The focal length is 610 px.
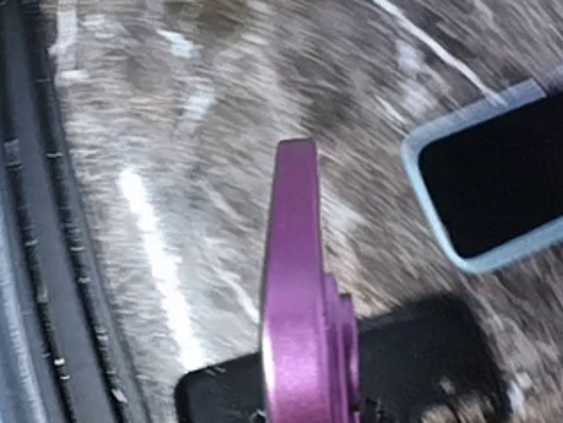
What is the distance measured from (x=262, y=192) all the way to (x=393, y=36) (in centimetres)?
11.7

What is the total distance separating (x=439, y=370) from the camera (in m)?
0.273

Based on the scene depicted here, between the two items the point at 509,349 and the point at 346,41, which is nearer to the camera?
the point at 509,349

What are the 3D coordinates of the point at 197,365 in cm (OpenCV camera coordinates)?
(-4.2, 7.8, 29.9)

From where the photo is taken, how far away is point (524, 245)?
0.896 ft

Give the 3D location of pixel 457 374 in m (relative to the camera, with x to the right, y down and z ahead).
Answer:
(0.081, 0.078, 0.271)

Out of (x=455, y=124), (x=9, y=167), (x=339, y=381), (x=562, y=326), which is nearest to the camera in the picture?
(x=339, y=381)

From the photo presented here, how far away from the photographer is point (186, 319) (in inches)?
12.08

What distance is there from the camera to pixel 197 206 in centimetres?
32.5

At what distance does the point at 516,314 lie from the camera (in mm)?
275

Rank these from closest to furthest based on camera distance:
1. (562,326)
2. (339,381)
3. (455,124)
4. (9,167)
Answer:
(339,381), (562,326), (455,124), (9,167)

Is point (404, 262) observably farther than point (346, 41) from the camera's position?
No

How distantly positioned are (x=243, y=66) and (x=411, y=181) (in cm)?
12.0

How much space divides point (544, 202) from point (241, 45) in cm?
19.4

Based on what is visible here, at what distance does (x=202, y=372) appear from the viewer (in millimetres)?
295

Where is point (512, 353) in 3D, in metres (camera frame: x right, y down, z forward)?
(0.108, 0.069, 0.269)

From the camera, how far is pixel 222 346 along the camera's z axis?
0.299 m

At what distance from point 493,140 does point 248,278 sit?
14.1 cm

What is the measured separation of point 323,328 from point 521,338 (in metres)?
0.235

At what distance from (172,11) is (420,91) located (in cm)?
16.7

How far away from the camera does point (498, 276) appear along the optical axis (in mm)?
282

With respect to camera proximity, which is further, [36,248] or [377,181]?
[36,248]

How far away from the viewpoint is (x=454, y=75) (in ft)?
1.043
